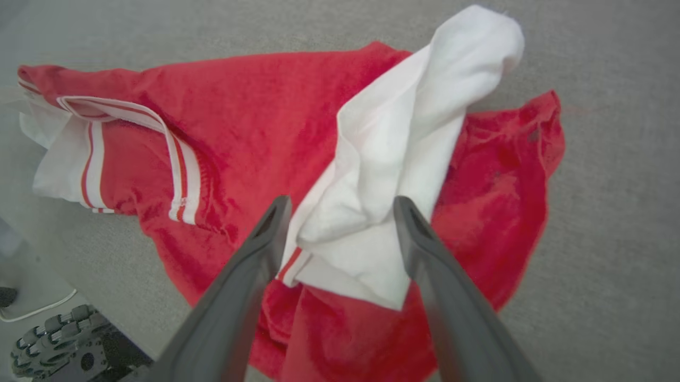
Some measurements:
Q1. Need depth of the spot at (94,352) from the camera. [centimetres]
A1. 39.3

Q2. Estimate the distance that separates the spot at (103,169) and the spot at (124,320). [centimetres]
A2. 11.9

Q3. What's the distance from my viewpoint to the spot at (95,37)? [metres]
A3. 0.258

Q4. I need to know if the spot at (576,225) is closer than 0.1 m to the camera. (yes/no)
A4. no

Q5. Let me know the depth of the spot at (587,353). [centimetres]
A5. 12.4

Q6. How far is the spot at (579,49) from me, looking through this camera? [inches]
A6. 6.8

